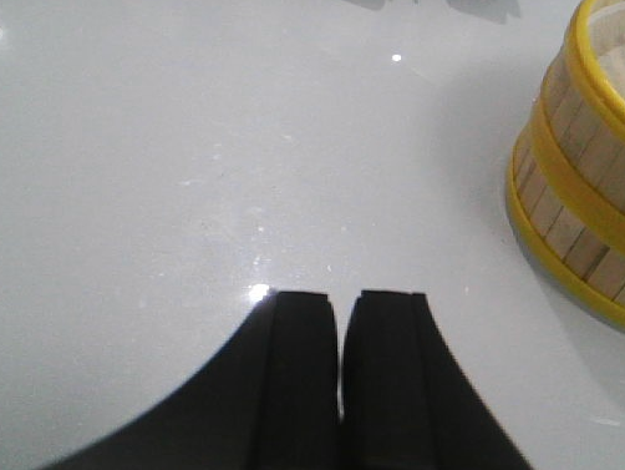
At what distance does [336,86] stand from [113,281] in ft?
0.774

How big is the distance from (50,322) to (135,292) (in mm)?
46

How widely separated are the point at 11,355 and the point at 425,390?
1.025 feet

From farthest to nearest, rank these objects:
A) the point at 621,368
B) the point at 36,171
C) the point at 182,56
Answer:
the point at 182,56 → the point at 36,171 → the point at 621,368

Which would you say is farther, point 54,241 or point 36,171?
point 36,171

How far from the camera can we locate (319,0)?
1.863 ft

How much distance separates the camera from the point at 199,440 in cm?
7.3

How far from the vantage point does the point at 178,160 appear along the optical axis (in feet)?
1.414

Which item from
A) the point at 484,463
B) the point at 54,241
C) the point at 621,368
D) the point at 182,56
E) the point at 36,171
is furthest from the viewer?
the point at 182,56

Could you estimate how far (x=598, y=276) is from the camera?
360mm

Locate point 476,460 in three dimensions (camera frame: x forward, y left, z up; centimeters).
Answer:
(7.4, -1.9, -2.7)

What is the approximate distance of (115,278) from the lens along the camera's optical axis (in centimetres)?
37.3

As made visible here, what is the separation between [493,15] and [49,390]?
1.605 feet

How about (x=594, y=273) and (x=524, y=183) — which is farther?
(x=524, y=183)

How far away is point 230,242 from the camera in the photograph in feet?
1.290

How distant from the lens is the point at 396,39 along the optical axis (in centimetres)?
54.0

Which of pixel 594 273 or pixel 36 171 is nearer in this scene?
pixel 594 273

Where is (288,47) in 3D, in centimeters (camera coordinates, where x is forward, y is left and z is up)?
(52.0, 2.1, 16.1)

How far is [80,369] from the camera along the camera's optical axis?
1.110 ft

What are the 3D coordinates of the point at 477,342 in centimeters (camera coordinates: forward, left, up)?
(36.2, -9.8, -6.3)

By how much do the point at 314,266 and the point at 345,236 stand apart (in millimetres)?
32

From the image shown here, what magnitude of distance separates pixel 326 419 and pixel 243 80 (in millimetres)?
439

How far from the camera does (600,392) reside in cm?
34.8
